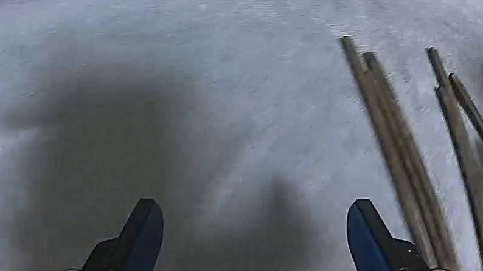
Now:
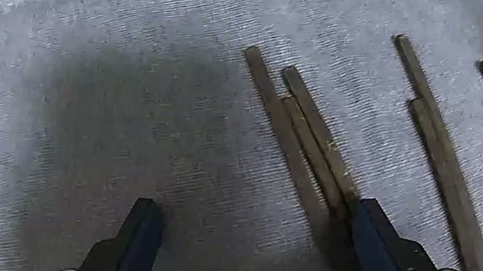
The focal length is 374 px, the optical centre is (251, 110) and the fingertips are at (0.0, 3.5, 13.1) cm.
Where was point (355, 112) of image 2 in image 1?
[405, 88]
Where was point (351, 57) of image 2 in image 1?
[402, 55]
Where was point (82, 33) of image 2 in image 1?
[231, 6]
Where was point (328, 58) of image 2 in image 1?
[387, 53]
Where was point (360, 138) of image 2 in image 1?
[408, 101]
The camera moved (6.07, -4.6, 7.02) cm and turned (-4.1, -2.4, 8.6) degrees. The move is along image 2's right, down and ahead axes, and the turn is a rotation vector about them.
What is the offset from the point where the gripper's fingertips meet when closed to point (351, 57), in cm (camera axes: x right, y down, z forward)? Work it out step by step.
In image 1: (402, 55)
Lens distortion: too large to triangulate
Depth by eye ≈ 15.6 cm
Right of the camera ≈ 4.3 cm
Down from the camera ≈ -2.3 cm
From the fingertips = (right, down, depth) − fingertips = (4.3, -2.3, 15.6) − (0.0, 3.5, 13.1) = (4.3, -5.8, 2.5) cm
Between the fingers? no
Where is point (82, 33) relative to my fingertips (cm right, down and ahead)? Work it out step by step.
In image 1: (231, 6)
Lens distortion: too large to triangulate
Depth by eye ≈ 15.2 cm
Right of the camera ≈ -7.5 cm
Down from the camera ≈ -3.4 cm
From the fingertips = (right, down, depth) − fingertips = (-7.5, -3.4, 15.2) − (0.0, 3.5, 13.1) = (-7.5, -6.9, 2.1) cm
Between the fingers? no
